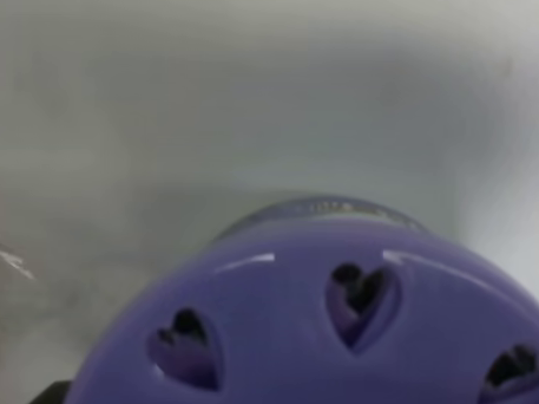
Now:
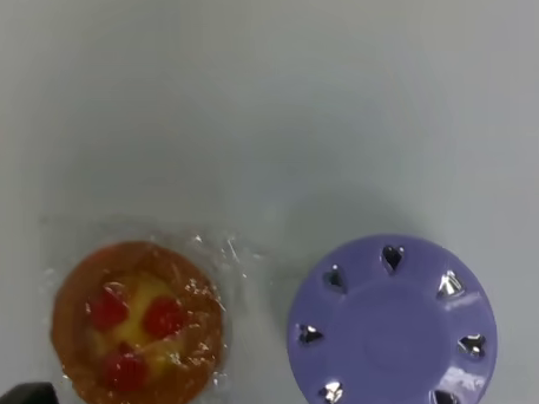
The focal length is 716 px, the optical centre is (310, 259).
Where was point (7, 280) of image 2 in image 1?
out of view
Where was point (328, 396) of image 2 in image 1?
out of view
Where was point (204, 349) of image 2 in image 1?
out of view
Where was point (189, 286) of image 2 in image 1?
out of view
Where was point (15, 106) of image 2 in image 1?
out of view
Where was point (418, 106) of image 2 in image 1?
out of view
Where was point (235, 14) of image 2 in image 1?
out of view
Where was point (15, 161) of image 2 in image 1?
out of view
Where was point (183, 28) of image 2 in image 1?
out of view
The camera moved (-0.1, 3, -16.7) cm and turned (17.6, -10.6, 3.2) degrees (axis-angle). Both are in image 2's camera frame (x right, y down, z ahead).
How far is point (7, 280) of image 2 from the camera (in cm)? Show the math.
In image 1: out of view, so can't triangulate
Depth ≈ 33.4 cm
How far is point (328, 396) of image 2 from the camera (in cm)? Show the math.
In image 1: out of view, so can't triangulate
Depth ≈ 25.9 cm
